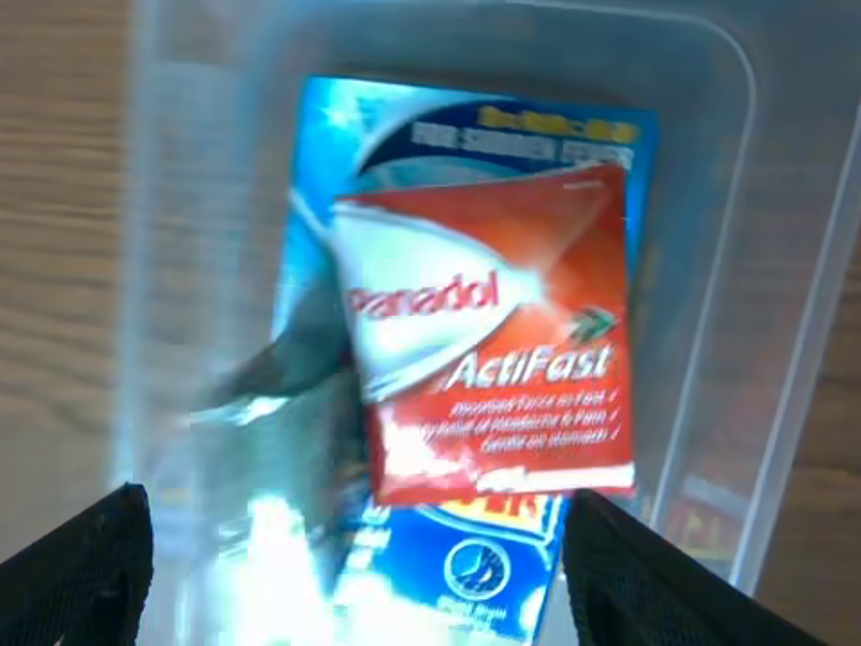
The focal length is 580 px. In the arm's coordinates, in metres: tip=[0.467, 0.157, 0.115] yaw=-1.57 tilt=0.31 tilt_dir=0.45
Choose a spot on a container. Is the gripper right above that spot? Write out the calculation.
Container: pixel (763, 74)
Going straight down, the gripper lands at: (388, 420)
Error right in the picture: about 0.111 m
Error up in the picture: about 0.099 m
Picture right, in the arm's axes = (cos(yaw), sin(yaw)) = (cos(-1.57), sin(-1.57)) = (0.001, -1.000)
Picture up, in the arm's axes = (-sin(yaw), cos(yaw)) = (1.000, 0.001)
Move = error right * picture right + error up * picture up = 0.111 * (0.001, -1.000) + 0.099 * (1.000, 0.001) = (0.099, -0.111) m
Goal = tip + move = (0.467, 0.157) + (0.099, -0.111) = (0.566, 0.046) m
Distance to move = sqrt(0.099^2 + (-0.111)^2) = 0.149 m
Lined up (within 0.02 m)? 0.149 >= 0.02, so no
